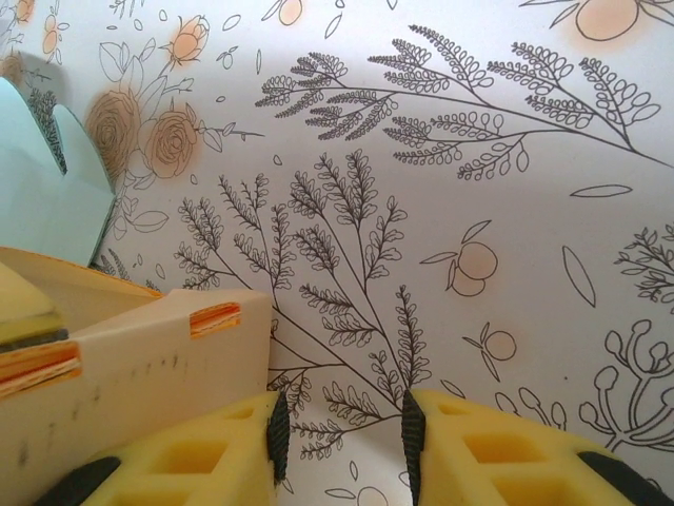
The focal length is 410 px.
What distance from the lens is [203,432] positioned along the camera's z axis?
0.07 meters

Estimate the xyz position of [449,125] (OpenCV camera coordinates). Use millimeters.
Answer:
(28, -33, 106)

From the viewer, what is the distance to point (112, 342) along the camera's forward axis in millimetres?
70

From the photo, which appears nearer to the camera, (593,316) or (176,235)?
(593,316)

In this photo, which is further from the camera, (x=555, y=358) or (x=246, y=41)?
(x=246, y=41)

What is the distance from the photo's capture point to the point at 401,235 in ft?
0.36

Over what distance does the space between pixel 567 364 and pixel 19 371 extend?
101 millimetres

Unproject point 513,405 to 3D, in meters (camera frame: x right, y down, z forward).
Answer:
(0.040, 0.035, 0.095)

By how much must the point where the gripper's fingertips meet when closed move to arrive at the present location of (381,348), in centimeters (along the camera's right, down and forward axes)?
(1.0, -1.0, 1.9)

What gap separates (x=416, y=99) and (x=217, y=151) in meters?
0.07

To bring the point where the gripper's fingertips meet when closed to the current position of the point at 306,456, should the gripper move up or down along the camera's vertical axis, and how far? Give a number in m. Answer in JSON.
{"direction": "down", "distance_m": 0.025}

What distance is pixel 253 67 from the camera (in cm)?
14.1

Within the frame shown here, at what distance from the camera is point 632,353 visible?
8.5 cm

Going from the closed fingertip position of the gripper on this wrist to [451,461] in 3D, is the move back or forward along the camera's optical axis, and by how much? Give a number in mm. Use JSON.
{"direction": "back", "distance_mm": 32}

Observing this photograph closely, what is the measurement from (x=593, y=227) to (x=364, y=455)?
0.267 ft

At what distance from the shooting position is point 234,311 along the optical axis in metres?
0.10

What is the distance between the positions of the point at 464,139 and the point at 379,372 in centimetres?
6.5

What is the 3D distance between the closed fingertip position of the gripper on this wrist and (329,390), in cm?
2.6

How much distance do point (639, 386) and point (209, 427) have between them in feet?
0.28

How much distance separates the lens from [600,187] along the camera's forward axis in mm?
89

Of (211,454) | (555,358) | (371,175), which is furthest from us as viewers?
(371,175)

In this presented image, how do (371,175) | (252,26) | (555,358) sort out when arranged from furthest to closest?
1. (252,26)
2. (371,175)
3. (555,358)

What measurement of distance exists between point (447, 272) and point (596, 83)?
0.177ft

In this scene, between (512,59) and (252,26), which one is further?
(252,26)

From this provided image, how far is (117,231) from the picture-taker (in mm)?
173

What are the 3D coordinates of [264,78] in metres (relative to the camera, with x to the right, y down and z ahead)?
(-0.025, -0.059, 0.138)

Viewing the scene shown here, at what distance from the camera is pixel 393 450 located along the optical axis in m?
0.11
